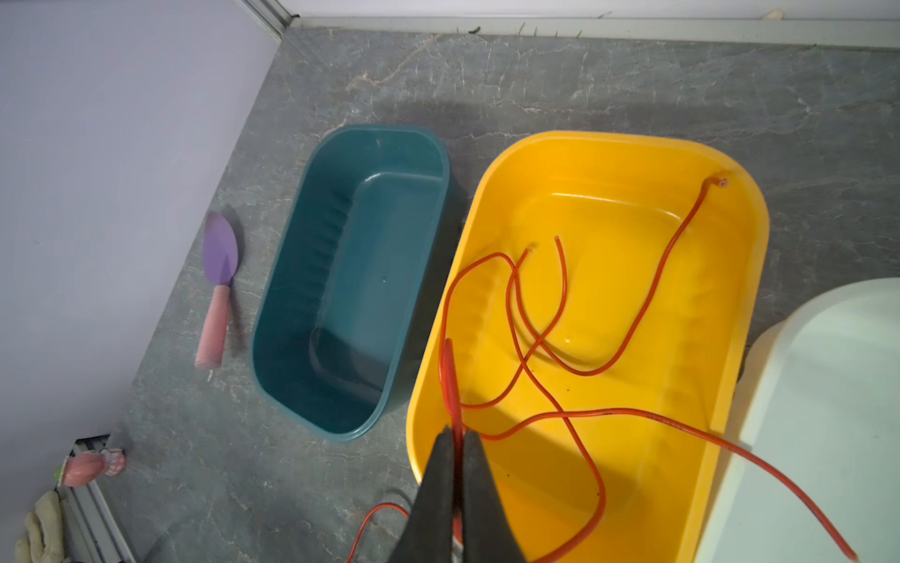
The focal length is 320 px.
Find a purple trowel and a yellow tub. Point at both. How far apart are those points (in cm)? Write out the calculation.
Purple trowel: at (220, 243), depth ≈ 44.5 cm
Yellow tub: at (604, 190), depth ≈ 24.2 cm
Gap across the image ≈ 44.7 cm
Depth gap = 44.5 - 24.2 = 20.3 cm
Total distance = √(gap across the image² + depth gap²) = √(44.7² + 20.3²) = 49.1 cm
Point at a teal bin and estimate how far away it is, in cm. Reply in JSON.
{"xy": [370, 239], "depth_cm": 34.2}
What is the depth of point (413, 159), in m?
0.307
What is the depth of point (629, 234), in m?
0.238
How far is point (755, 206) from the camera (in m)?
0.161
